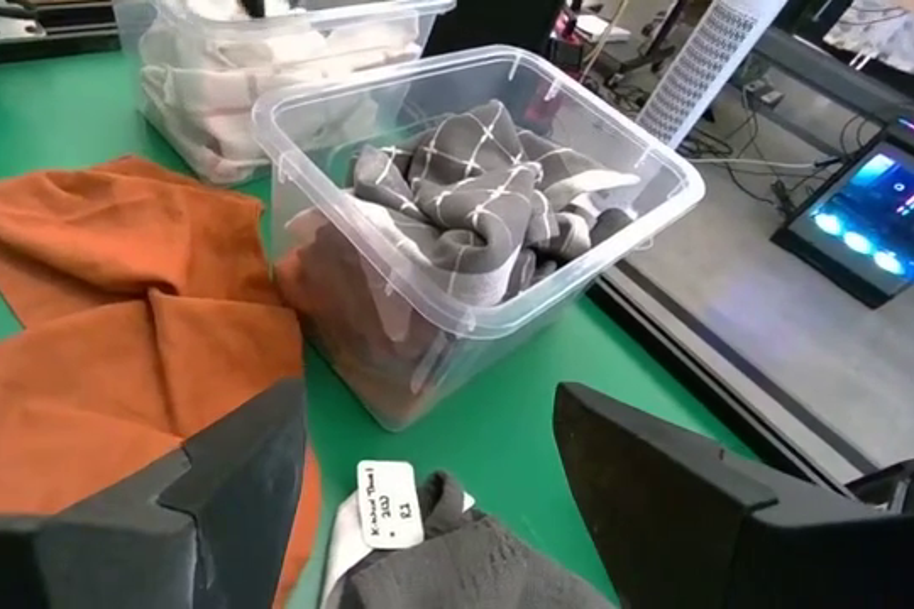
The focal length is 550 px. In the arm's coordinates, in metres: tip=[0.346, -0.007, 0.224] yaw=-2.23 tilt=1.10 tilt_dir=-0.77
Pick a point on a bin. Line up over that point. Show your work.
Bin: pixel (513, 322)
Going straight down, the gripper lands: below the picture
Gap right in the picture ≈ 0.062 m
Gap up in the picture ≈ 0.093 m
Picture right, in the arm's axes = (cos(yaw), sin(yaw)) = (cos(-2.23), sin(-2.23)) = (-0.612, -0.790)
Picture up, in the arm's axes = (-sin(yaw), cos(yaw)) = (0.790, -0.612)
Move = gap right × picture right + gap up × picture up = 0.062 × (-0.612, -0.790) + 0.093 × (0.790, -0.612) = (0.036, -0.106) m
Goal = tip + move = (0.346, -0.007) + (0.036, -0.106) = (0.382, -0.113) m
Distance to move = √(0.036² + (-0.106)²) = 0.112 m
Lined up already (within 0.02 m)? 0.112 ≥ 0.02, so no
